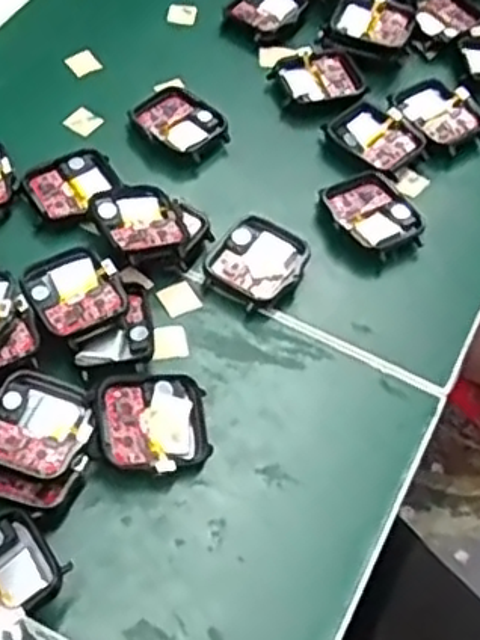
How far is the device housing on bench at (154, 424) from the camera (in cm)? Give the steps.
Opposite edges: (96, 424), (206, 424)
Physical size ≈ 4.3 cm
Size in pixels = 206 − 96 = 110 px
Focal length ≈ 840 px
Depth = focal length × physical size / size in pixels = 840 × 4.3 / 110 = 32.8 cm
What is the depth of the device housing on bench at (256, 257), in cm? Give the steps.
Opposite edges: (220, 242), (295, 290)
Physical size ≈ 4.0 cm
Size in pixels = √((295 − 220)² + (290 − 242)²) = 89 px
Depth = focal length × physical size / size in pixels = 840 × 4.0 / 89 = 37.8 cm
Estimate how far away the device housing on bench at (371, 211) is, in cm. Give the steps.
Opposite edges: (348, 178), (419, 246)
Physical size ≈ 4.7 cm
Size in pixels = √((419 − 348)² + (246 − 178)²) = 98 px
Depth = focal length × physical size / size in pixels = 840 × 4.7 / 98 = 40.3 cm
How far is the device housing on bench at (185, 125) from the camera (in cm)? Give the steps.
Opposite edges: (142, 100), (217, 148)
Physical size ≈ 4.5 cm
Size in pixels = √((217 − 142)² + (148 − 100)²) = 89 px
Depth = focal length × physical size / size in pixels = 840 × 4.5 / 89 = 42.5 cm
